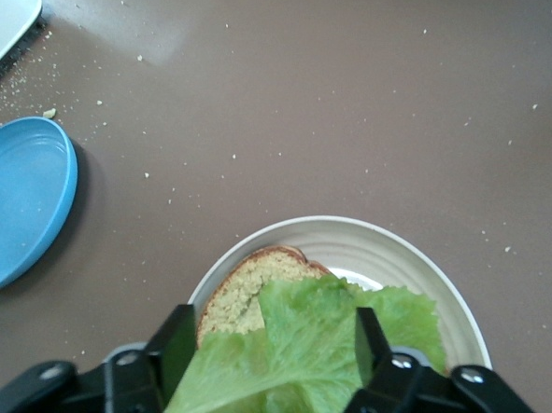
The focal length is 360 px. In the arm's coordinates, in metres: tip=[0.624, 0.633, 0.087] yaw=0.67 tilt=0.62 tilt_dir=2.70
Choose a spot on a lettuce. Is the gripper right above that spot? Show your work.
Lettuce: pixel (293, 365)
Spot straight below the gripper: (289, 324)
Offset right in the image ≈ 0.004 m
Offset up in the image ≈ -0.018 m
Image right, in the arm's axes = (cos(yaw), sin(yaw)) = (cos(0.67), sin(0.67)) = (0.784, 0.621)
Image up, in the arm's axes = (-sin(yaw), cos(yaw)) = (-0.621, 0.784)
Move = offset right * image right + offset up * image up = 0.004 * (0.784, 0.621) + (-0.018) * (-0.621, 0.784) = (0.014, -0.012) m
New position = tip + move = (0.624, 0.633) + (0.014, -0.012) = (0.638, 0.621) m
Length of the move = sqrt(0.014^2 + (-0.012)^2) = 0.018 m
Lined up (within 0.02 m)? 0.018 < 0.02, so yes
